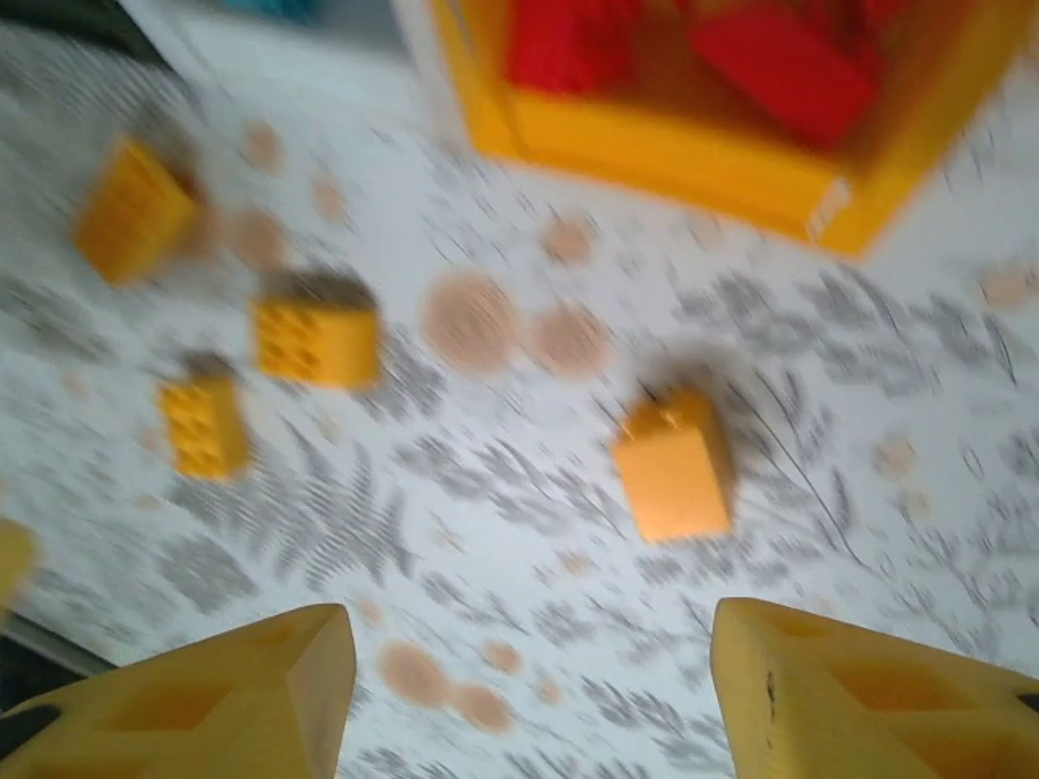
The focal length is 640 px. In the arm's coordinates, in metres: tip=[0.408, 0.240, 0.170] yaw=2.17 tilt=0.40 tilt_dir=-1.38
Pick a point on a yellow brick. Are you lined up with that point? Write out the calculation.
Yellow brick: pixel (674, 471)
Going straight down, the gripper lands at: (679, 375)
Error right in the picture ~ 0.004 m
Error up in the picture ~ -0.024 m
Picture right, in the arm's axes = (cos(yaw), sin(yaw)) = (cos(2.17), sin(2.17)) = (-0.564, 0.826)
Picture up, in the arm's axes = (-sin(yaw), cos(yaw)) = (-0.826, -0.564)
Move = error right * picture right + error up * picture up = 0.004 * (-0.564, 0.826) + (-0.024) * (-0.826, -0.564) = (0.018, 0.017) m
Goal = tip + move = (0.408, 0.240) + (0.018, 0.017) = (0.426, 0.257) m
Distance to move = sqrt(0.018**2 + 0.017**2) = 0.025 m
Lined up (within 0.02 m)? 0.025 >= 0.02, so no
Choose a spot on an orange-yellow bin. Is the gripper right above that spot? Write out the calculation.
Orange-yellow bin: pixel (715, 161)
Going straight down, the gripper lands at: (679, 375)
Error right in the picture ~ 0.012 m
Error up in the picture ~ 0.071 m
Picture right, in the arm's axes = (cos(yaw), sin(yaw)) = (cos(2.17), sin(2.17)) = (-0.564, 0.826)
Picture up, in the arm's axes = (-sin(yaw), cos(yaw)) = (-0.826, -0.564)
Move = error right * picture right + error up * picture up = 0.012 * (-0.564, 0.826) + 0.071 * (-0.826, -0.564) = (-0.065, -0.030) m
Goal = tip + move = (0.408, 0.240) + (-0.065, -0.030) = (0.343, 0.210) m
Distance to move = sqrt((-0.065)**2 + (-0.030)**2) = 0.072 m
Lined up (within 0.02 m)? 0.072 >= 0.02, so no
